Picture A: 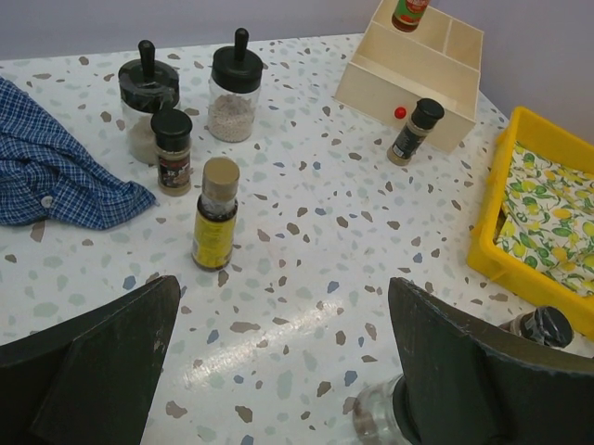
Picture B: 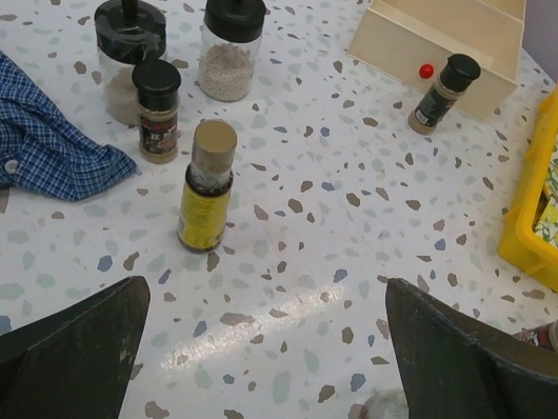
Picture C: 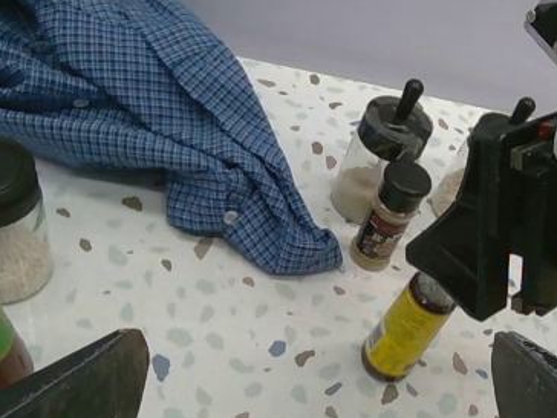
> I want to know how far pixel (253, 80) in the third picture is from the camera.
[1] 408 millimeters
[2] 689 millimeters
2
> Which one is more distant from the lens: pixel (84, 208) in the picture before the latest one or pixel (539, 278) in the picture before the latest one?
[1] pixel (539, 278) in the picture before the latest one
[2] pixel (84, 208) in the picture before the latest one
1
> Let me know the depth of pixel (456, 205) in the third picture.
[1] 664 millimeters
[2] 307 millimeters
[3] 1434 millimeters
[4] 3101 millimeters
2
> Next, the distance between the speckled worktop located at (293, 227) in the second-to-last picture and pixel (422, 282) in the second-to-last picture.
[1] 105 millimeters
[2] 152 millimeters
2
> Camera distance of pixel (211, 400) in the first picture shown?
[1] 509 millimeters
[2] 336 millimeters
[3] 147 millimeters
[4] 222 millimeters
2
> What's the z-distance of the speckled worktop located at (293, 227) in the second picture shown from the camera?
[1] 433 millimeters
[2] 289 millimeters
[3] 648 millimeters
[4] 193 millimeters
1
